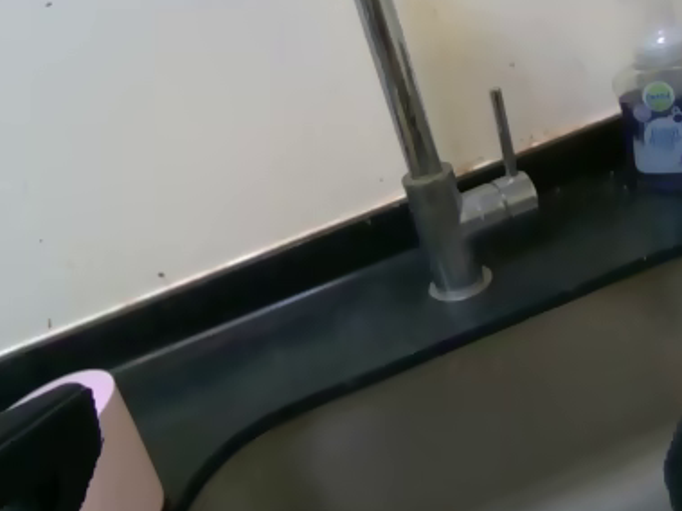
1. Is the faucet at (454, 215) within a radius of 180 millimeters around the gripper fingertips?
no
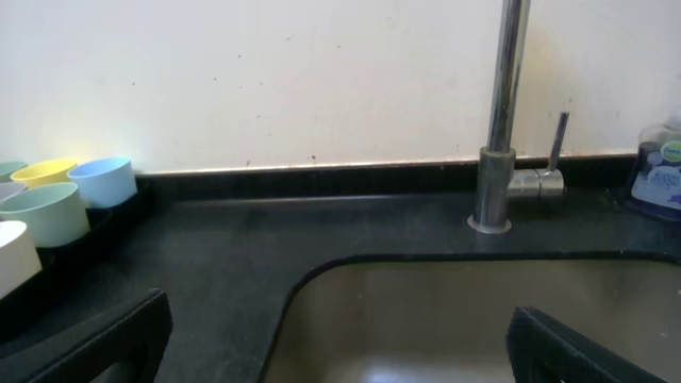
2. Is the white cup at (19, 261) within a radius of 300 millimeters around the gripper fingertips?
no
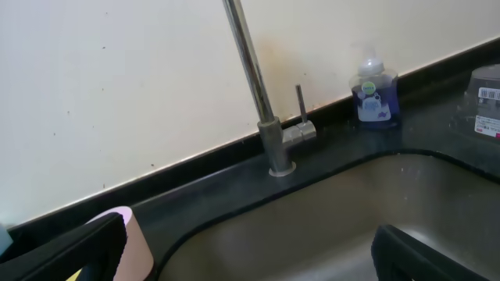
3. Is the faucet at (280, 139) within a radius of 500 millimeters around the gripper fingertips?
yes
